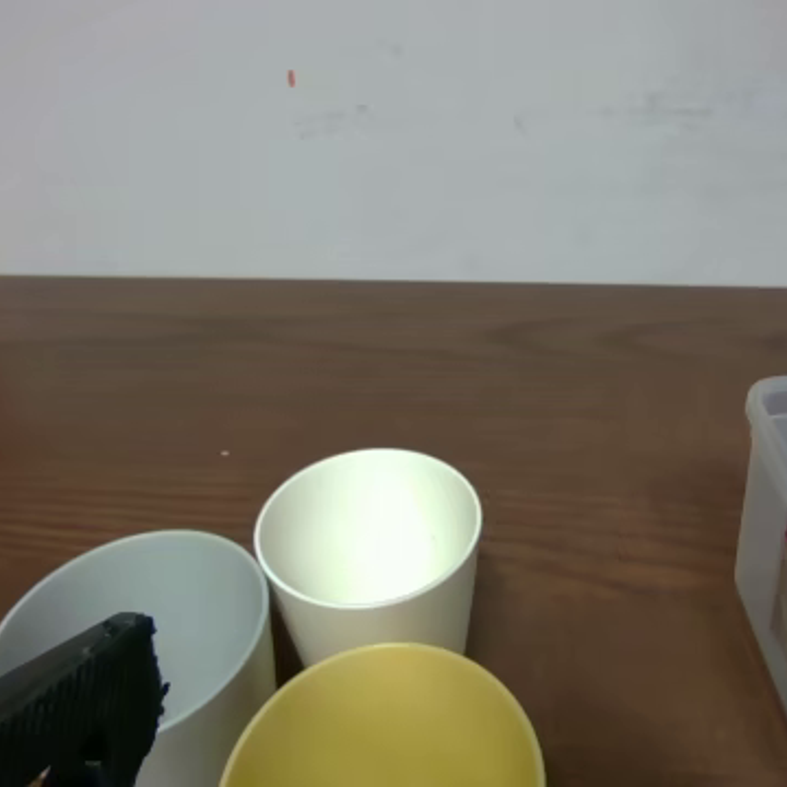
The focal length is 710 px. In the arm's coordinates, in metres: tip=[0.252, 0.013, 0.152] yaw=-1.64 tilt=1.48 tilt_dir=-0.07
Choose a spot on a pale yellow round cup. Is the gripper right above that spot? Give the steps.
Pale yellow round cup: pixel (394, 718)
Going straight down, the gripper lands: below the image
Offset right in the image: about -0.024 m
Offset up in the image: about 0.061 m
Image right, in the arm's axes = (cos(yaw), sin(yaw)) = (cos(-1.64), sin(-1.64)) = (-0.069, -0.998)
Image up, in the arm's axes = (-sin(yaw), cos(yaw)) = (0.998, -0.069)
Move = offset right * image right + offset up * image up = -0.024 * (-0.069, -0.998) + 0.061 * (0.998, -0.069) = (0.063, 0.020) m
New position = tip + move = (0.252, 0.013) + (0.063, 0.020) = (0.315, 0.033) m
Length of the move = sqrt(0.063^2 + 0.020^2) = 0.066 m
Lined up (within 0.02 m)? 0.066 >= 0.02, so no
